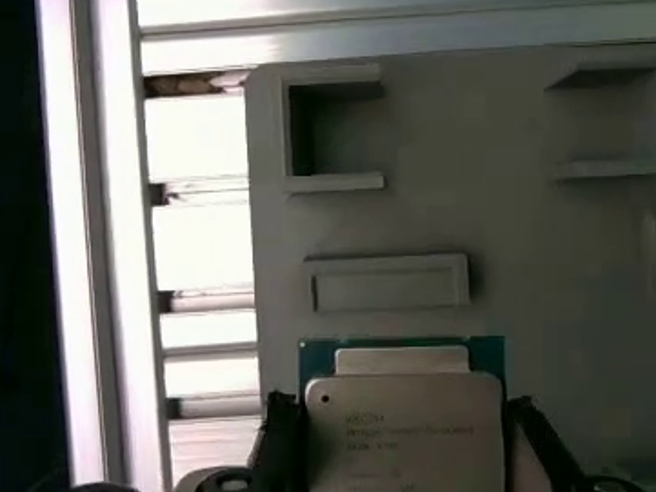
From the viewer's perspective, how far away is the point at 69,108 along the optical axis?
26.1 cm

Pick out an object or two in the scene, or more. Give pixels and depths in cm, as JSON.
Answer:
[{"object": "cpu", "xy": [402, 456], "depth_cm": 15.5}]

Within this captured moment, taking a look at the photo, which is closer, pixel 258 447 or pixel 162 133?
pixel 258 447

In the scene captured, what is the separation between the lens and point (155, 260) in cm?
26.8

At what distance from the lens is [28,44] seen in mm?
1078

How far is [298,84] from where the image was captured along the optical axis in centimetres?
21.7

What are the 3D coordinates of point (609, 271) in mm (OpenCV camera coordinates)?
(100, 9, 252)

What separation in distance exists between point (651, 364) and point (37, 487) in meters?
1.082

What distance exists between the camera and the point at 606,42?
0.252m

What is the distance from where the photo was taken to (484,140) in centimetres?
25.0

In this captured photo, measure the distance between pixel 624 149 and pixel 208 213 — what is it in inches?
5.89

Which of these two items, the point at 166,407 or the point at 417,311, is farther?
the point at 166,407

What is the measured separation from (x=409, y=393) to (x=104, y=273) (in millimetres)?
152

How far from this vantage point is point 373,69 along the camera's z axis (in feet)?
0.701

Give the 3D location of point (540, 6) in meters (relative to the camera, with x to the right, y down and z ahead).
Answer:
(0.077, -0.087, 0.252)

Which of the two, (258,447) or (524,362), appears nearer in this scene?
(258,447)

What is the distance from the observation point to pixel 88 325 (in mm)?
267

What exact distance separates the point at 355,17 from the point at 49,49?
0.111 metres
